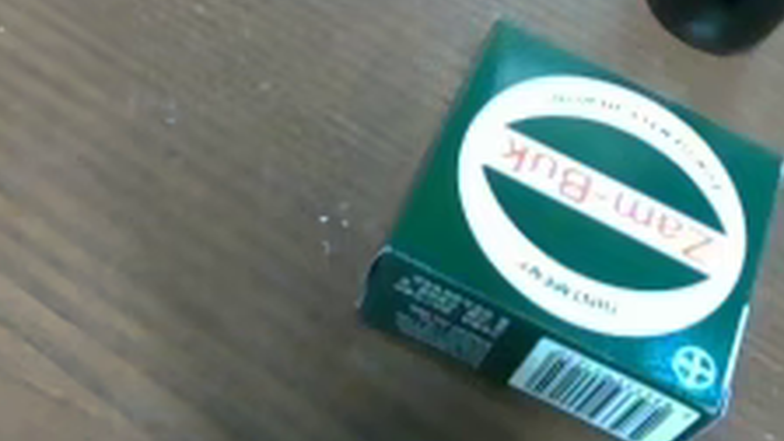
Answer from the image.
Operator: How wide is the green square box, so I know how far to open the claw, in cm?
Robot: That'd be about 6.4 centimeters.
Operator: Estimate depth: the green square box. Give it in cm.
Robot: Roughly 19.8 centimeters.
